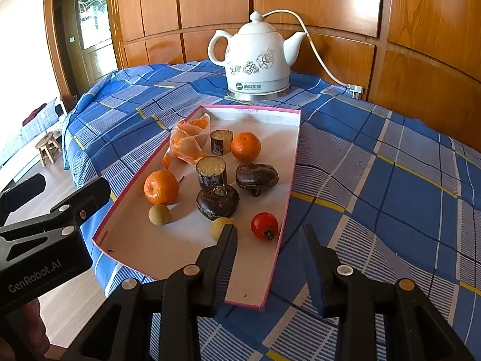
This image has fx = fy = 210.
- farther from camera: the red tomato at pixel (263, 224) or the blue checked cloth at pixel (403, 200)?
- the blue checked cloth
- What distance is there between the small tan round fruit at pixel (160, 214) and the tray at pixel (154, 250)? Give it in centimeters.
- about 3.9 centimeters
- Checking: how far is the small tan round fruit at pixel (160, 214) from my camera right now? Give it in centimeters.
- about 19.8 centimeters
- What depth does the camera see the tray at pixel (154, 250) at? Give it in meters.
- about 0.187 meters
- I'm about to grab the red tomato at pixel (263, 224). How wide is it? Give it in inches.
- about 1.0 inches
